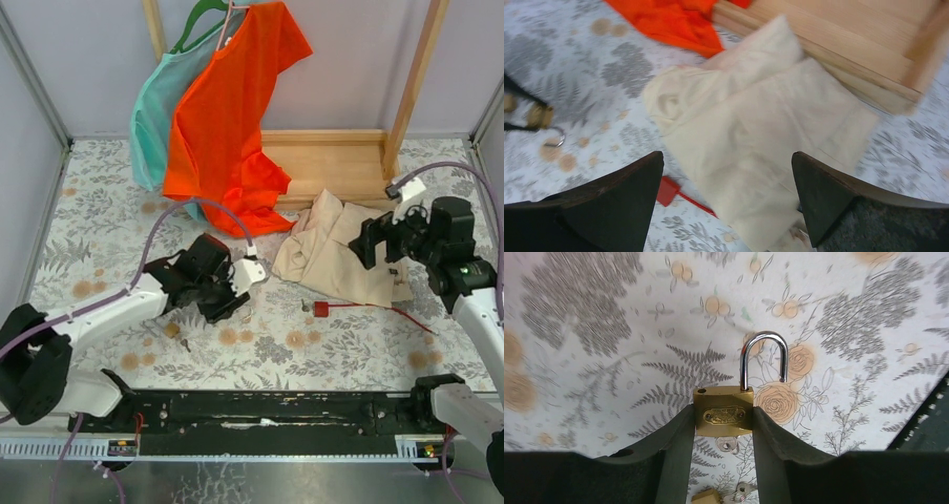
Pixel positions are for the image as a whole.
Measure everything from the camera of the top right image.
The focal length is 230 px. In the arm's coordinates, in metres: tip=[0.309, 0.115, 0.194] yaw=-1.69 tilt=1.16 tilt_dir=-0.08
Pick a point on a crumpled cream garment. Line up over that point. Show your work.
Crumpled cream garment: at (756, 142)
Spot straight below the gripper: (739, 174)
Offset right in the picture ≈ 0.022 m
Offset up in the picture ≈ 0.036 m
Picture right, in the arm's axes = (cos(yaw), sin(yaw)) = (cos(-1.69), sin(-1.69)) = (-0.119, -0.993)
Picture up, in the arm's axes = (-sin(yaw), cos(yaw)) = (0.993, -0.119)
Move = offset right * picture right + offset up * picture up = 0.022 * (-0.119, -0.993) + 0.036 * (0.993, -0.119) = (0.033, -0.026) m
Target = tip + move = (0.309, 0.115) + (0.033, -0.026) = (0.342, 0.089) m
Length of the move = sqrt(0.033^2 + (-0.026)^2) = 0.042 m
Lined up before moving (within 0.02 m)? 0.042 >= 0.02, so no
